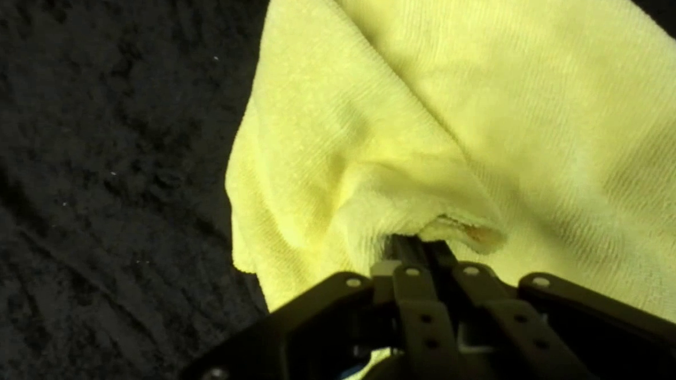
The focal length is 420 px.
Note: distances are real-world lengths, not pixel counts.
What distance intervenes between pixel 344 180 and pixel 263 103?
0.165ft

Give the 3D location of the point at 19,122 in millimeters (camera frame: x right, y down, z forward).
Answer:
(-207, -44, 275)

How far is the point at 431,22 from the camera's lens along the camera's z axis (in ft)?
0.560

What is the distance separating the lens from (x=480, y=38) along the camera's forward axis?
166 millimetres

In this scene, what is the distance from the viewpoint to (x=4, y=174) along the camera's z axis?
0.295m

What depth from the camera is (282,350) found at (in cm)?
9.2

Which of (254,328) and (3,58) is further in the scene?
(3,58)

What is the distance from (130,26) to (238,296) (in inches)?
6.58

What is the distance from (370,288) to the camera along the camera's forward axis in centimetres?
12.1

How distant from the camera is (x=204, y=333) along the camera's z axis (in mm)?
287

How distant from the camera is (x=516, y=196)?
17.4 centimetres

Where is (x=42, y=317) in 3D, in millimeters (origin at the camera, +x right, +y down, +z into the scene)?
(-238, 103, 340)

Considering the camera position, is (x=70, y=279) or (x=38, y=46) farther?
(x=70, y=279)

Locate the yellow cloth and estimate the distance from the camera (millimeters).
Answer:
(487,120), 172 millimeters

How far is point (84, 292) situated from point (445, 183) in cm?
28.6

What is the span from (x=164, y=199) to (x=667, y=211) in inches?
9.86

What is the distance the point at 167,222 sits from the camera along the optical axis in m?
0.265

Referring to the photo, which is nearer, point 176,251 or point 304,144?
point 304,144
